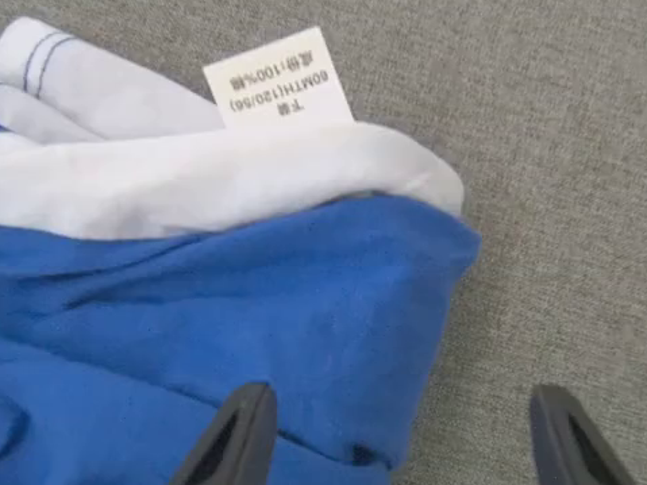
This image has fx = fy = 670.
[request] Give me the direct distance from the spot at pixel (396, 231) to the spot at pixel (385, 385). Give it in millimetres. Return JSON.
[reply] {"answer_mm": 35}
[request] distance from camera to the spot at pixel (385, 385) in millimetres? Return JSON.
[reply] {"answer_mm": 147}
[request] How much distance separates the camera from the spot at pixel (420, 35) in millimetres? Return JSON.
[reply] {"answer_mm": 207}
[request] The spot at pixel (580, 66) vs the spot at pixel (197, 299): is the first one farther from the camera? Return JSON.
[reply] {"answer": true}
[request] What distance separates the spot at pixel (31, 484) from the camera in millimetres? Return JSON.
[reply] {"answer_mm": 155}
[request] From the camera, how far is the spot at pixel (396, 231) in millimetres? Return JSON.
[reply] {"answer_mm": 149}
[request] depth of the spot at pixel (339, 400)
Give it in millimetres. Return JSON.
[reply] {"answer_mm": 143}
